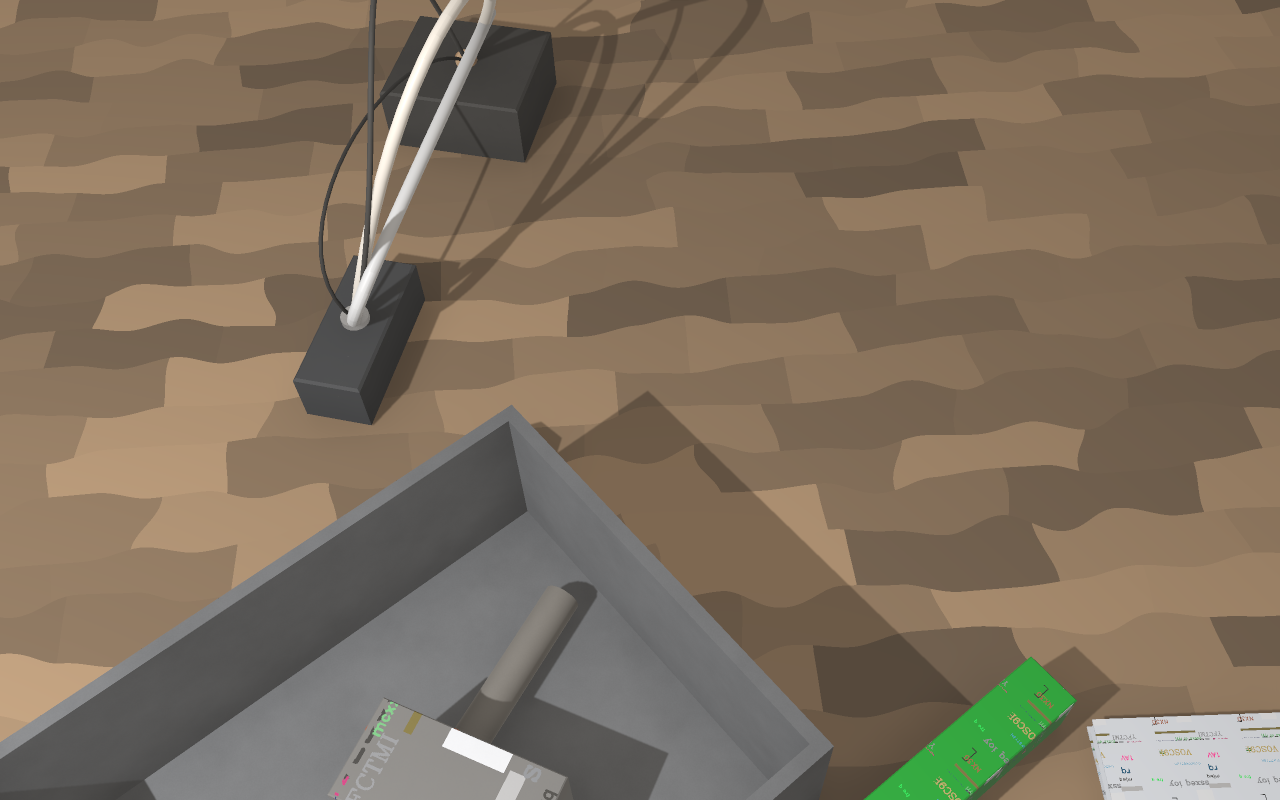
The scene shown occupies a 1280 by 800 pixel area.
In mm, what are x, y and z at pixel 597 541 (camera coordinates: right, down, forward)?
(-27, 91, 792)

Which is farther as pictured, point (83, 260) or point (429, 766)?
point (83, 260)

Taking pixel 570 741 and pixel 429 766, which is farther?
pixel 570 741

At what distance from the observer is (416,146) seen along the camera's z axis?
1.124 m

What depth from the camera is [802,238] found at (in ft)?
3.440

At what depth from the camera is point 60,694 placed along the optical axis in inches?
32.73

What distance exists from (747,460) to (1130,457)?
0.283 m

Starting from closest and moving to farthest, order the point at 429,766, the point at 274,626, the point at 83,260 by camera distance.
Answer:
1. the point at 429,766
2. the point at 274,626
3. the point at 83,260

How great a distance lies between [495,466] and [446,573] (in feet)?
0.319

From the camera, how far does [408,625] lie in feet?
2.787

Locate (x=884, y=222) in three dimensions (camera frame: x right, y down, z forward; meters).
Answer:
(0.210, -0.152, 1.056)

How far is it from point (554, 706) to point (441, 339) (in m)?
0.329

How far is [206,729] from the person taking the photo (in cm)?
80.3

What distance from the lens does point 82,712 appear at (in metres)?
0.705

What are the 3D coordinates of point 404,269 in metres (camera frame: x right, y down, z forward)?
(-0.187, -0.104, 0.980)

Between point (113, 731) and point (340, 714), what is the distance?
141 mm

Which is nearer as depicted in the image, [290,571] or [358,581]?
[290,571]

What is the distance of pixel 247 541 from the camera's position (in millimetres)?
895

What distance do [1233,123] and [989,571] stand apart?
1.749 ft

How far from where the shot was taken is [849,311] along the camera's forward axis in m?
1.001

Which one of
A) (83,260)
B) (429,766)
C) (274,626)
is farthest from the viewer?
(83,260)

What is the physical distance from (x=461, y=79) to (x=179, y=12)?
0.467 m

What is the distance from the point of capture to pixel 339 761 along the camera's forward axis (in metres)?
0.796
